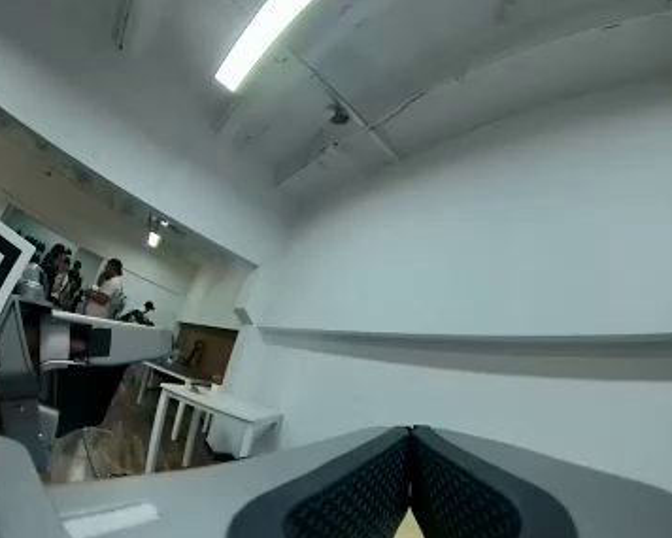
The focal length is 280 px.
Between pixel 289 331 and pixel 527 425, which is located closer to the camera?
pixel 527 425

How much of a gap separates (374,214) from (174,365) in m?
3.16

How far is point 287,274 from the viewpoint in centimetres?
299.6

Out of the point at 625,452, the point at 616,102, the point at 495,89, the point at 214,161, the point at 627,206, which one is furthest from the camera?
the point at 214,161

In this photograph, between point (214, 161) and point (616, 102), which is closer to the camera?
point (616, 102)

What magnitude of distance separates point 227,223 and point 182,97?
1.50m

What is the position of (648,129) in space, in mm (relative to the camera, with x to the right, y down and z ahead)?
(1509, -784, 819)

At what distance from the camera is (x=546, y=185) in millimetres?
1186

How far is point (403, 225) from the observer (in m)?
1.94

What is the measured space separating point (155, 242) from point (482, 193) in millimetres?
6561

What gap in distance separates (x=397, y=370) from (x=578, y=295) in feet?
3.52

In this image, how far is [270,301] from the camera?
9.895 feet

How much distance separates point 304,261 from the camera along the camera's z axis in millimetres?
2827

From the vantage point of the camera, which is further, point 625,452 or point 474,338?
point 474,338

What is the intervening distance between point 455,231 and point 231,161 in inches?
106.72

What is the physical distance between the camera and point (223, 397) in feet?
7.35

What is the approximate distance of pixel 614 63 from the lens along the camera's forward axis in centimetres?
94.0

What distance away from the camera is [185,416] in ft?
10.71

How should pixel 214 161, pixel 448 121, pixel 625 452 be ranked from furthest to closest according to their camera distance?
pixel 214 161, pixel 448 121, pixel 625 452

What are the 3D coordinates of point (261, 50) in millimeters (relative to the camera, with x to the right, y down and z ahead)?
(-538, -1364, 1626)

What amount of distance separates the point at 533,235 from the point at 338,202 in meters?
2.04

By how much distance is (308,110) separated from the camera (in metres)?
2.53

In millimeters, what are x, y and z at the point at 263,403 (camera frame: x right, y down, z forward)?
(-719, 1220, 2554)
